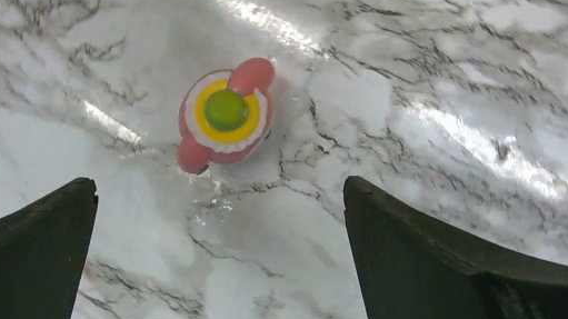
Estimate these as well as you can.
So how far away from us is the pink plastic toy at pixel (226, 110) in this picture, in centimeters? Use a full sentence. Seen from the camera, the pink plastic toy at pixel (226, 110) lies at a depth of 17cm.
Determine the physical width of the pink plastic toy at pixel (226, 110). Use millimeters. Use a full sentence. The pink plastic toy at pixel (226, 110) is approximately 38mm in width.
